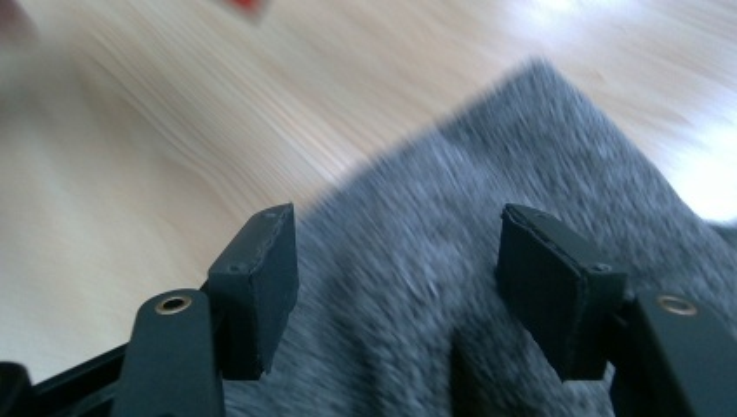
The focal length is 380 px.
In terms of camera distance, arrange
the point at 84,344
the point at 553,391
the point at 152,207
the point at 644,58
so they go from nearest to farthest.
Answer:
the point at 553,391 → the point at 84,344 → the point at 152,207 → the point at 644,58

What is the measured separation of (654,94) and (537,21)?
0.088 m

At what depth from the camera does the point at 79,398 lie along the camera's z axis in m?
0.061

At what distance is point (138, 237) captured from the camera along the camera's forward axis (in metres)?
0.149

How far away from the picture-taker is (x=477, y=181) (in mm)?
132

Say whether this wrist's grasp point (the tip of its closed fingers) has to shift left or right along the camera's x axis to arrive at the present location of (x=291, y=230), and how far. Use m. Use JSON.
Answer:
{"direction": "left", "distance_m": 0.029}

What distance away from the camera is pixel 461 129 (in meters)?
0.151

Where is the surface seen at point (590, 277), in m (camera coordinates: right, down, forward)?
(0.040, 0.012, 0.067)

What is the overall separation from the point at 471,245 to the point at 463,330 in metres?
0.026

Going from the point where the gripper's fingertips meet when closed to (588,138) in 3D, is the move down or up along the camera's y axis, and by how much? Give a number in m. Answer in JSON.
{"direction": "up", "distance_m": 0.032}

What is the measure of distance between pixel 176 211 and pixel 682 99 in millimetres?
269

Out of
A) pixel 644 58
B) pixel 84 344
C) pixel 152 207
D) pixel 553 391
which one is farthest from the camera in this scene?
pixel 644 58

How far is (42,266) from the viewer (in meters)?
0.141

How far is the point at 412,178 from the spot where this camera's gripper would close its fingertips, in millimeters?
30

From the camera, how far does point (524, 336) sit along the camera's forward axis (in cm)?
9.5

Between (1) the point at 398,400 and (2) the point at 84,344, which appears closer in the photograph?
(1) the point at 398,400

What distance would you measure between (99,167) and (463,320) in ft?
0.551

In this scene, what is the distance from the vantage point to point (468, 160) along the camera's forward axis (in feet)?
0.473

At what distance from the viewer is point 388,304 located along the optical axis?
101 millimetres

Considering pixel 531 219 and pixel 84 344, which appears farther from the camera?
pixel 84 344

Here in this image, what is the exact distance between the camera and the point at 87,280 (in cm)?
13.8

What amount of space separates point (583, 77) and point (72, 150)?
0.272 metres

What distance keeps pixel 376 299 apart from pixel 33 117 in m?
0.199

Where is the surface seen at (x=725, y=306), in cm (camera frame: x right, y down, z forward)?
(9.3, 2.6, 9.8)

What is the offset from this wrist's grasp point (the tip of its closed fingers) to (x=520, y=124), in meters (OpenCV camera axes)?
(0.049, -0.038, 0.030)

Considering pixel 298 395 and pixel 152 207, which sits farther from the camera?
pixel 152 207

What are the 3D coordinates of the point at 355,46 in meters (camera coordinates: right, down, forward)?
(-0.007, -0.099, 0.229)
